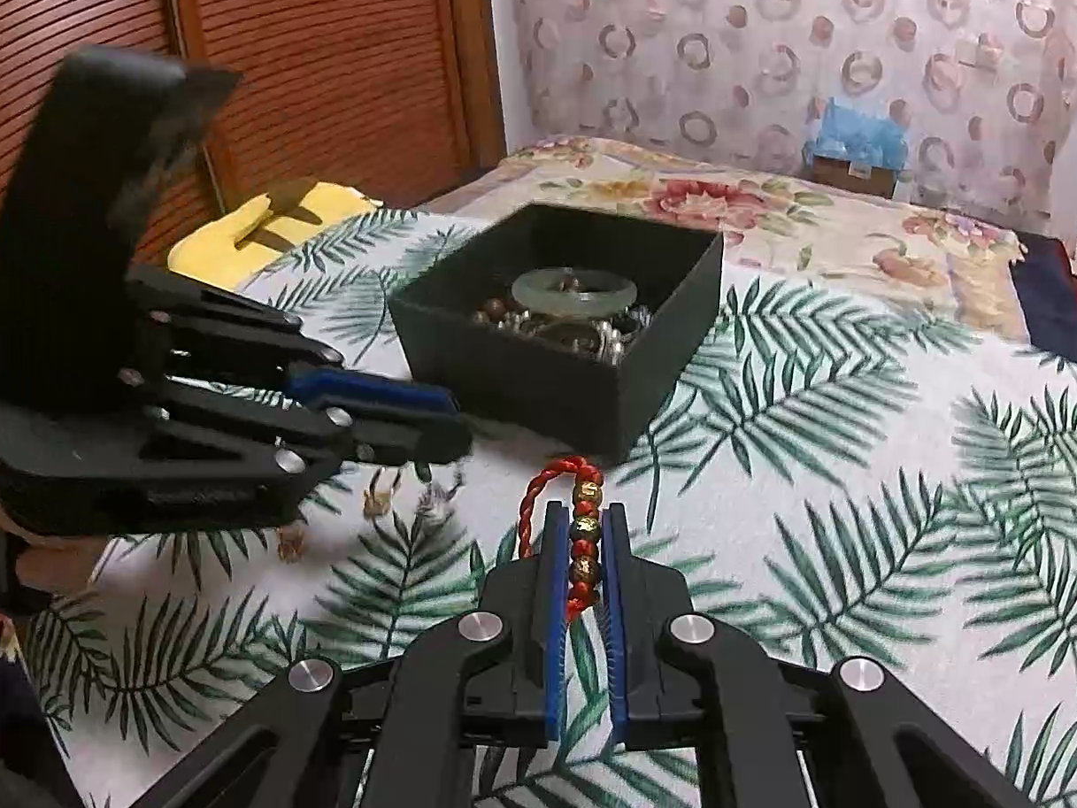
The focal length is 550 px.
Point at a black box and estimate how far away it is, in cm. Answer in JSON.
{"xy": [595, 406], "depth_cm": 21.9}
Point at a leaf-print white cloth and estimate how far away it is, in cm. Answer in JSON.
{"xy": [924, 494], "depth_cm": 20.5}
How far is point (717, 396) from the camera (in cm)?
26.5
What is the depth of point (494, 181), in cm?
122.5
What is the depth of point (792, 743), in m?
0.054
